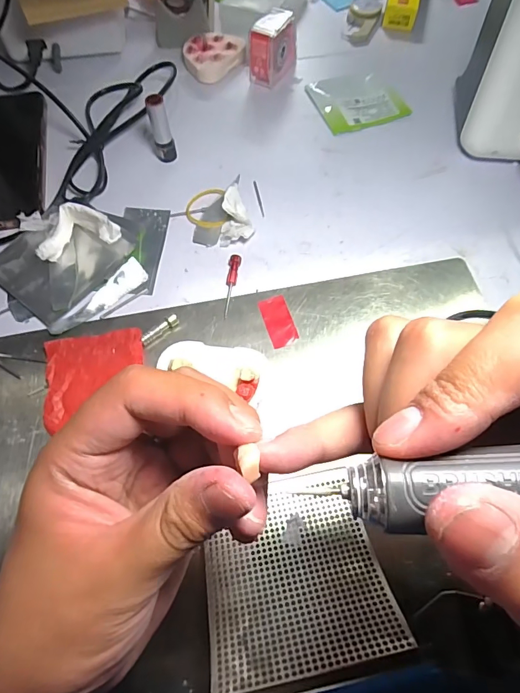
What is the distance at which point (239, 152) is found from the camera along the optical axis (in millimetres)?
405

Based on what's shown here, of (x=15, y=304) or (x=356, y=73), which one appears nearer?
(x=15, y=304)

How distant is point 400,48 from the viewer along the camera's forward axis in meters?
0.48

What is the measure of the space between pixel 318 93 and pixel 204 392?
1.391 ft

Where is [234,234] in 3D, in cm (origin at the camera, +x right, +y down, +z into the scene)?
(-2.2, -9.5, 34.7)

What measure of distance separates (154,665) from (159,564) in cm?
15.6

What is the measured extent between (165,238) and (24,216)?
0.12m

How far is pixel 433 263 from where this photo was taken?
1.148ft

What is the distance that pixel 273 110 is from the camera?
431mm

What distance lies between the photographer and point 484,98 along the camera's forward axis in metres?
0.35

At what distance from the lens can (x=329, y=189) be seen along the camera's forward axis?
38.4cm

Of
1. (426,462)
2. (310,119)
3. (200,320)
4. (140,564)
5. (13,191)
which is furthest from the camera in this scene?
(13,191)

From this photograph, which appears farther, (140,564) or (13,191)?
(13,191)

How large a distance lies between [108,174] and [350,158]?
0.769 ft

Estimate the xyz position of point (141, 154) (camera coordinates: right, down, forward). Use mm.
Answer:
(-117, -189, 401)

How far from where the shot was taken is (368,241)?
358mm

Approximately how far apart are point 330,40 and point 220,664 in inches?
23.58

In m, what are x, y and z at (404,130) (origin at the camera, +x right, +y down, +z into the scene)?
(0.147, -0.220, 0.414)

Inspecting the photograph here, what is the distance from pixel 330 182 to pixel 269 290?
13.5 cm

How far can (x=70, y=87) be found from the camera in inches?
17.83

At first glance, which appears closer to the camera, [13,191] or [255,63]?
[255,63]

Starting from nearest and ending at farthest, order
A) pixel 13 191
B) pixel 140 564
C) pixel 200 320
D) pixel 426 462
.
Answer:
pixel 426 462 < pixel 140 564 < pixel 200 320 < pixel 13 191

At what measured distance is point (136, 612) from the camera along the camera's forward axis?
139mm
